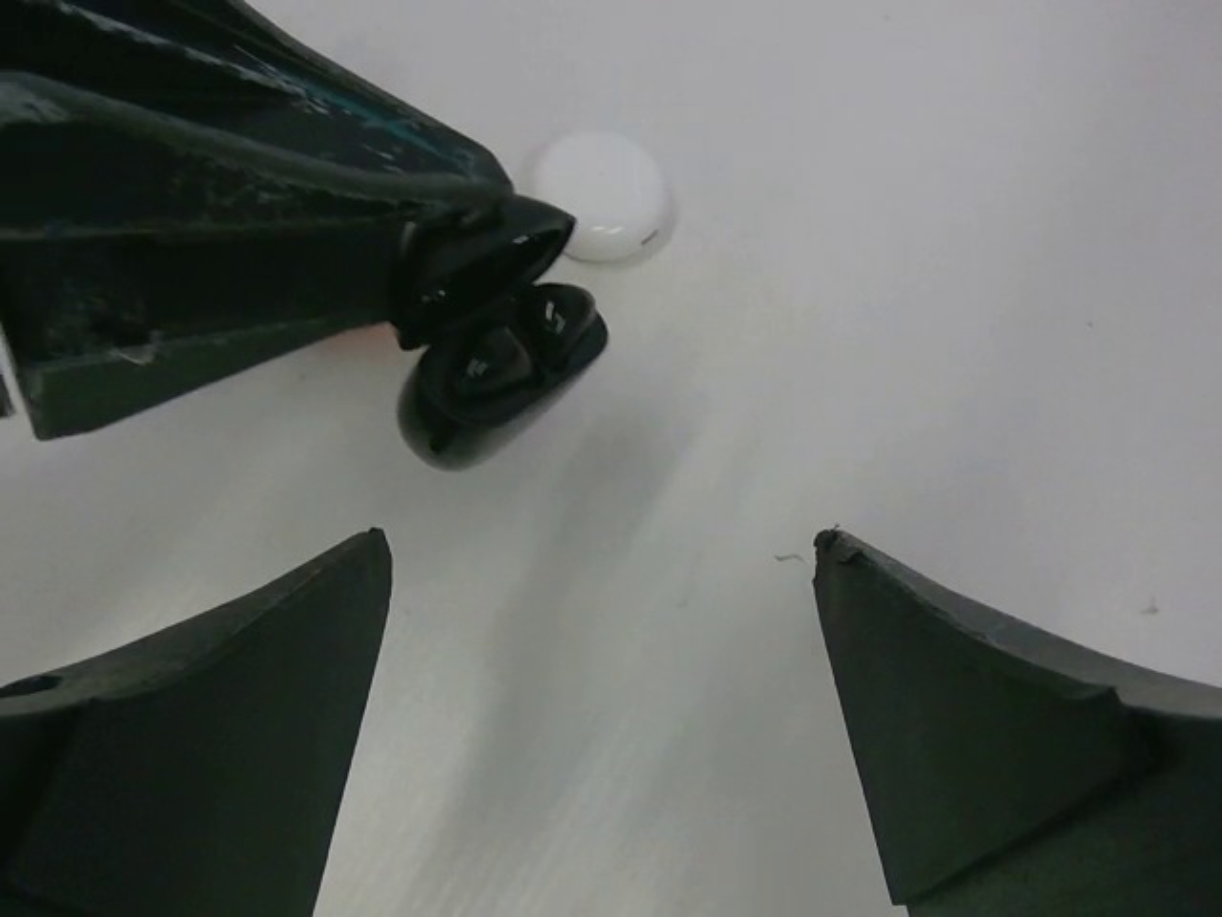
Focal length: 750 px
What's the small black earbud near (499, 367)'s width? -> 0.014 meters
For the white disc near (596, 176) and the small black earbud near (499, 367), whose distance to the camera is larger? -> the white disc
